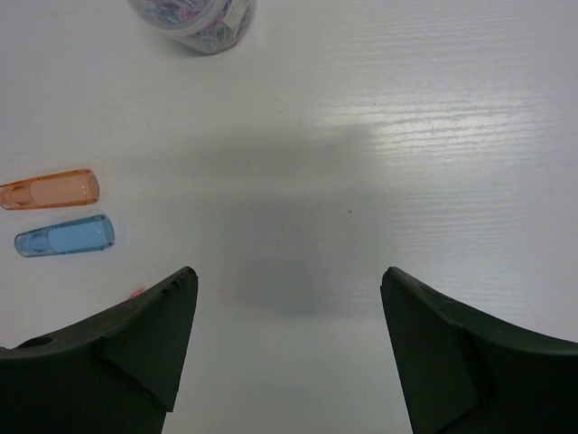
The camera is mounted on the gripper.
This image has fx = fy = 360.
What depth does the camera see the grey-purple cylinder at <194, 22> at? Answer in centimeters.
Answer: approximately 19.1cm
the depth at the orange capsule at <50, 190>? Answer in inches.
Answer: approximately 10.4in
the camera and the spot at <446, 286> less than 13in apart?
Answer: yes
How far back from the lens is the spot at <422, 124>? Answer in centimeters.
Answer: approximately 22.7cm
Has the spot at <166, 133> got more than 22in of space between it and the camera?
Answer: no
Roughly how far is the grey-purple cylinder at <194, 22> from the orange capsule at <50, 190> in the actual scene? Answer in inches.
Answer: approximately 6.7in
